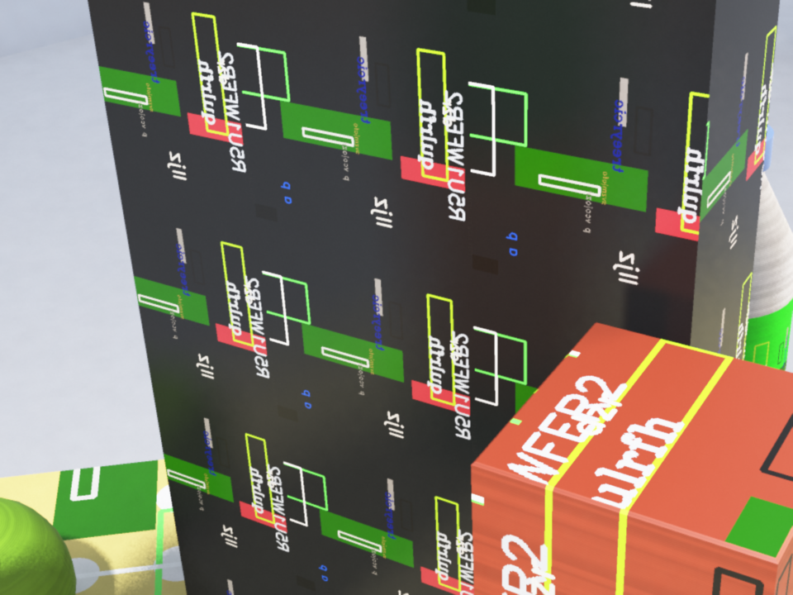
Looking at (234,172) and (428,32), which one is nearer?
(428,32)

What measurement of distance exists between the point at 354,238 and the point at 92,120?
9.370ft

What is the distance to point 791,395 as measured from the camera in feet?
1.072

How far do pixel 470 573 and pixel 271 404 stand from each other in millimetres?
88

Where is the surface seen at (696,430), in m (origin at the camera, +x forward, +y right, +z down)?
(0.316, 0.070, 0.031)

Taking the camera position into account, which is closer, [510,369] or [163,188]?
[510,369]

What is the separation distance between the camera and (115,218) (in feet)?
8.861

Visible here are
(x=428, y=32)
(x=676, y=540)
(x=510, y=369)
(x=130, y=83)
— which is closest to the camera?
(x=676, y=540)

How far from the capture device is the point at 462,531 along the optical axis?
1.447 ft

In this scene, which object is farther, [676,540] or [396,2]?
[396,2]

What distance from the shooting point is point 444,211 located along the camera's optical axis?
15.10 inches

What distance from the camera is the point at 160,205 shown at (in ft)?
1.453

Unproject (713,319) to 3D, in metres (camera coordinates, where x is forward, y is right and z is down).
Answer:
(0.377, 0.088, 0.006)

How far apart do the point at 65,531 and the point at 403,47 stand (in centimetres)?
33.1

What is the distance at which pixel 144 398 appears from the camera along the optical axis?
2145mm

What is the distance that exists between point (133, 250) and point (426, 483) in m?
0.127

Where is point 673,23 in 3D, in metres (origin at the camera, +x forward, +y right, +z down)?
(0.322, 0.066, -0.065)

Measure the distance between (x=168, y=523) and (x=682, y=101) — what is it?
1.176 feet

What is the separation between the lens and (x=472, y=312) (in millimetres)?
396

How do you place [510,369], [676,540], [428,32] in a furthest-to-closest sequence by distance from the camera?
[510,369] > [428,32] > [676,540]

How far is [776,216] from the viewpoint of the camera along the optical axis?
21.19 inches

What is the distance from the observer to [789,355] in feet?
7.104

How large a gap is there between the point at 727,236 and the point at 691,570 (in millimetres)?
113
